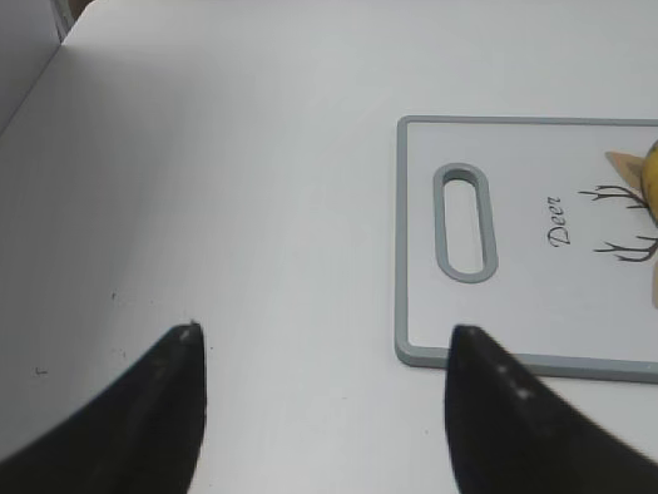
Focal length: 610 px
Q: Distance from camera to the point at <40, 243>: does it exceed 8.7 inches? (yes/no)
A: yes
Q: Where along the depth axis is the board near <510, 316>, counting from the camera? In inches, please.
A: roughly 15.6 inches
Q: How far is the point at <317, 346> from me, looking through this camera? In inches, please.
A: roughly 15.6 inches
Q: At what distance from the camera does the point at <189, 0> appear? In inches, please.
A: roughly 26.6 inches
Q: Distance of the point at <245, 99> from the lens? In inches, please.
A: roughly 22.0 inches
